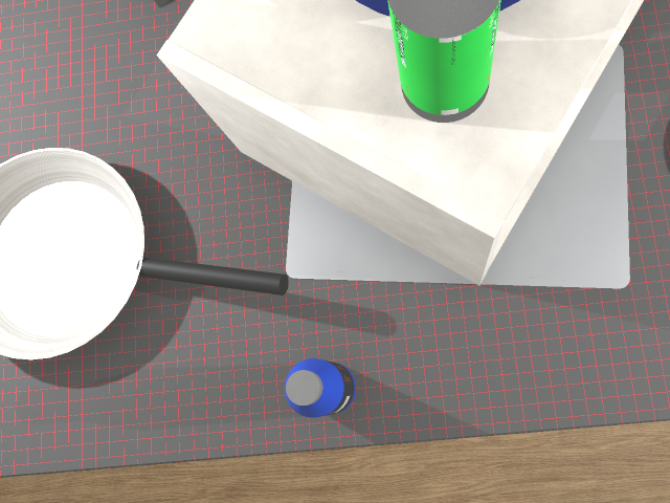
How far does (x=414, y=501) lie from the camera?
143.8 cm

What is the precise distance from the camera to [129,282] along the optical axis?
0.76 m

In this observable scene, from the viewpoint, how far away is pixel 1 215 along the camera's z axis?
0.80m

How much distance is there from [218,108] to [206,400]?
317 millimetres

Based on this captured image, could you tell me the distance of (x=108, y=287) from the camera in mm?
767

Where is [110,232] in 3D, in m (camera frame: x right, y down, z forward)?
(-0.262, -0.023, 0.781)

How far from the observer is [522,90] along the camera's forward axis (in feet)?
1.63

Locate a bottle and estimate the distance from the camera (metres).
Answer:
(319,388), 0.566 metres

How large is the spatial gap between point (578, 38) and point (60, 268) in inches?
23.97

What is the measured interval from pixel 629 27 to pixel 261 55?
44.6 cm

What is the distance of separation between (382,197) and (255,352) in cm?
25.8

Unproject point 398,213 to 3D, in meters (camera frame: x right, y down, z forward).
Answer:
(0.057, -0.034, 0.590)

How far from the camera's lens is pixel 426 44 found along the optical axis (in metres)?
0.39

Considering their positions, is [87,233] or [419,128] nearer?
[419,128]

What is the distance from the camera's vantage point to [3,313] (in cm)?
78.1

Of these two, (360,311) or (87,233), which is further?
(87,233)

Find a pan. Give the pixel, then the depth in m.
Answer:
(58, 255), 0.786 m

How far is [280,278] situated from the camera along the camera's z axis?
662 millimetres
